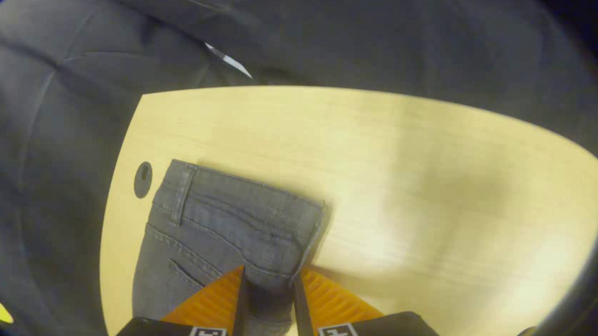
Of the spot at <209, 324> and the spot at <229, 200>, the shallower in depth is the spot at <209, 324>.
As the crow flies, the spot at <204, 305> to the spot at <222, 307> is 9 millimetres.
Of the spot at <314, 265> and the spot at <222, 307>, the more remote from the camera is the spot at <314, 265>.
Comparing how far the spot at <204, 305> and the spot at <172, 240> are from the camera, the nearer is the spot at <204, 305>.
